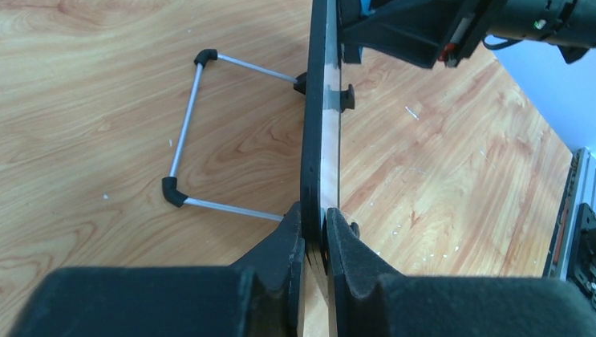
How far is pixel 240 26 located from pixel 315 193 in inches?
12.47

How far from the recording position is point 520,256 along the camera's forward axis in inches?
18.08

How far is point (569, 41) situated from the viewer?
0.827 feet

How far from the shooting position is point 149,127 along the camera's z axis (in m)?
0.286

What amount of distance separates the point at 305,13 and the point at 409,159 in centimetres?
23.0

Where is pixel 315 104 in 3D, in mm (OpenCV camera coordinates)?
(6, -22, 122)

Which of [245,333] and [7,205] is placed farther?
[7,205]

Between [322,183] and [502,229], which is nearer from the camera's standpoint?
[322,183]

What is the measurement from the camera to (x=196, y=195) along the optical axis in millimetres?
282

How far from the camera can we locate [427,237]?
1.272 ft

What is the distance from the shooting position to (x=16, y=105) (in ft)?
0.812

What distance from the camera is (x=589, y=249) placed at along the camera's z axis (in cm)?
53.4

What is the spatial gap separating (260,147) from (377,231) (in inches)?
5.82

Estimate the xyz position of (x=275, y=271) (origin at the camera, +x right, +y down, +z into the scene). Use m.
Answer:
(-0.005, 0.023, 0.077)

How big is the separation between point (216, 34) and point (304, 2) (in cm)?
15.4

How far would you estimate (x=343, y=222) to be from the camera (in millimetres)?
118

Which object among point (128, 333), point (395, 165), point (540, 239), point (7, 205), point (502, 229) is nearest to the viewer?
point (128, 333)
